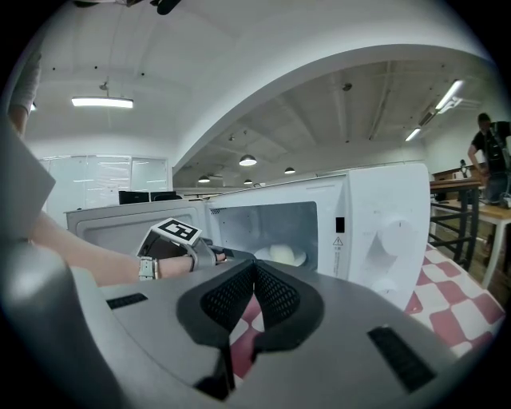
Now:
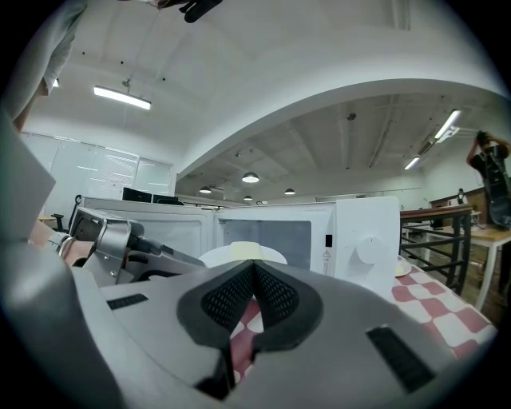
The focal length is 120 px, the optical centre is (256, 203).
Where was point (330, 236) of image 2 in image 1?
[341, 219]
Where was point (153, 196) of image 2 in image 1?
[150, 194]
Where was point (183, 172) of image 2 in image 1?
[178, 164]
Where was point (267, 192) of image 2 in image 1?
[265, 173]
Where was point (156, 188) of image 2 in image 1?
[154, 186]
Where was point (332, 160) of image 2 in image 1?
[330, 134]
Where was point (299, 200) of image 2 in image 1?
[299, 178]
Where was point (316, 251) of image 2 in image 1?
[325, 238]
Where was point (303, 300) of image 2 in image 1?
on the gripper
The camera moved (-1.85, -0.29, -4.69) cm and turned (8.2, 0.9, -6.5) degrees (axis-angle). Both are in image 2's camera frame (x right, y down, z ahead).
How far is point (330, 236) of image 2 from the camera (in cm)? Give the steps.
In image 1: (341, 219)
Lens distortion: too large to triangulate
Depth by eye ≈ 18.9 cm
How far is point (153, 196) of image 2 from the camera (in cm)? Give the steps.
In image 1: (150, 194)
Lens distortion: too large to triangulate
Depth by eye ≈ 124.9 cm
